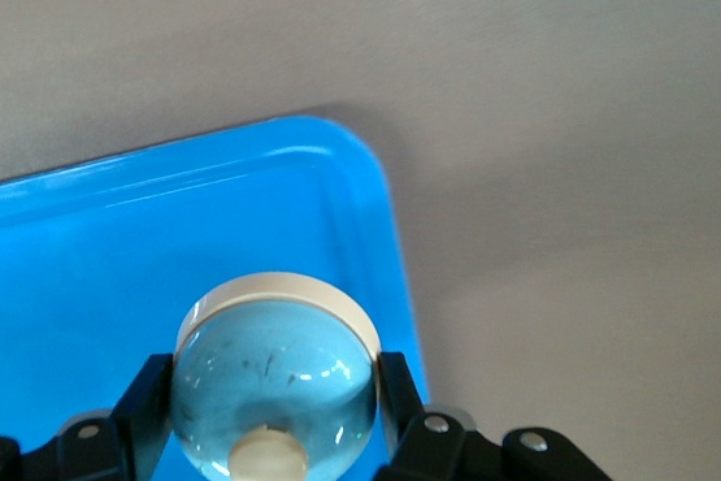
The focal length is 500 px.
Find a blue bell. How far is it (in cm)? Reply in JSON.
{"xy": [277, 376], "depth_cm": 12.6}
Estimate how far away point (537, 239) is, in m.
0.243
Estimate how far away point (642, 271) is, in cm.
24.5
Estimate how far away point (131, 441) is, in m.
0.117
